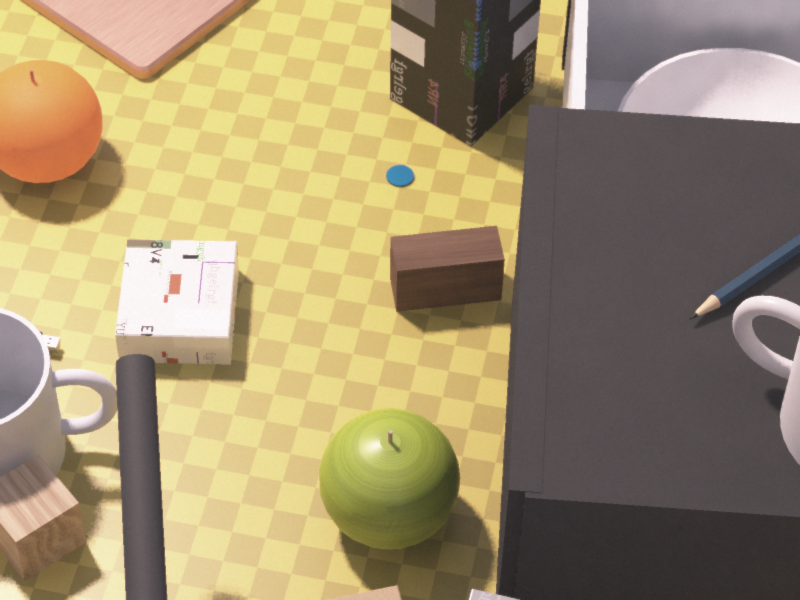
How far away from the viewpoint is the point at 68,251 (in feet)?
4.673

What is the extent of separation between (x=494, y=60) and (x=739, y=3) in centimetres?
16.7

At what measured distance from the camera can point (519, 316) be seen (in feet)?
3.802

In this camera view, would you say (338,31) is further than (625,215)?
Yes

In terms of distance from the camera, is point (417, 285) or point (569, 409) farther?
point (417, 285)

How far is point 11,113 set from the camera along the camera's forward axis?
1406 mm

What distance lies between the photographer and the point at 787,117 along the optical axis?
1453 mm

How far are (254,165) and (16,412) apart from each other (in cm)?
30.8

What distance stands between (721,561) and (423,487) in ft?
0.635

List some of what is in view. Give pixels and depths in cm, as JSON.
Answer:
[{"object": "mug", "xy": [43, 409], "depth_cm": 126.1}, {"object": "box", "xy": [178, 301], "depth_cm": 136.2}]

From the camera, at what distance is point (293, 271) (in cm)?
141.6

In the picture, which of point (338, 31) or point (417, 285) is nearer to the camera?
point (417, 285)

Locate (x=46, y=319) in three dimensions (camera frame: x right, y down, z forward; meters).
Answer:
(-0.228, 0.013, 1.389)

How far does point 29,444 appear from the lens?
1265 millimetres

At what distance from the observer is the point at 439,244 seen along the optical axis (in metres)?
1.378

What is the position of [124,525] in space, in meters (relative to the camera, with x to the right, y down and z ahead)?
(-0.147, 0.121, 1.150)

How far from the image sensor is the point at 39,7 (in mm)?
1556

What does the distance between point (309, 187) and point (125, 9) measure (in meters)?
0.209
